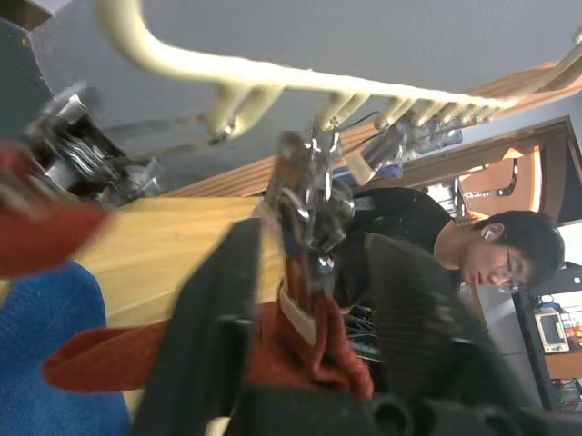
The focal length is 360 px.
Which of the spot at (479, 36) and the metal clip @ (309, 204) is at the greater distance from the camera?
the spot at (479, 36)
